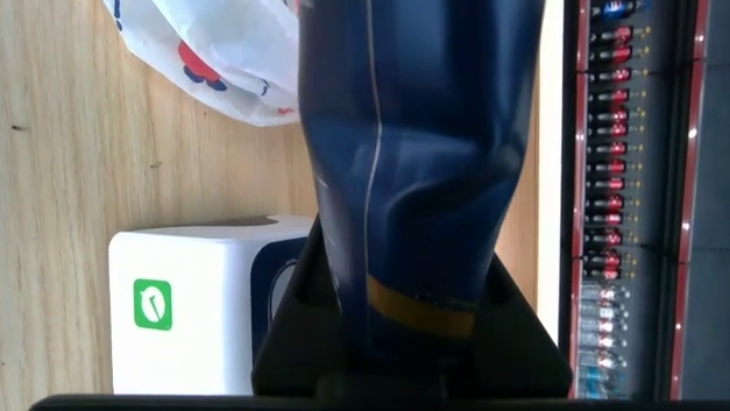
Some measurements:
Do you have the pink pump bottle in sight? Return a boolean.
false
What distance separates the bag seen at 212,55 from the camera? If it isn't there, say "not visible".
roughly 6.5 inches
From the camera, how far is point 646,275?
roughly 62.7 inches
